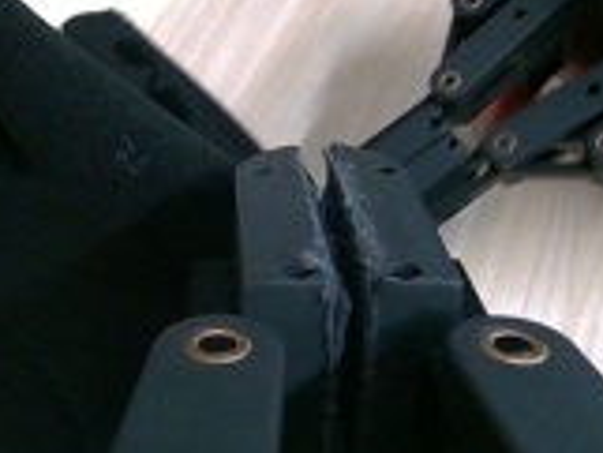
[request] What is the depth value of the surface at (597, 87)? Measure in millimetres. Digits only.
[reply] 189
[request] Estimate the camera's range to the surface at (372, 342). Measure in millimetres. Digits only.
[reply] 84
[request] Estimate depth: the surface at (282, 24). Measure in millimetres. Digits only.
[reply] 261
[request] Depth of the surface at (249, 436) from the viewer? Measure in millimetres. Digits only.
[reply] 62
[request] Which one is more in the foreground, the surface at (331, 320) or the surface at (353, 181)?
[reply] surface at (331, 320)
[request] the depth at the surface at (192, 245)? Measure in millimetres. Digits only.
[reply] 135
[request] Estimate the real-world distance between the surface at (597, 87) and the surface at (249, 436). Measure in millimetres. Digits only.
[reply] 153
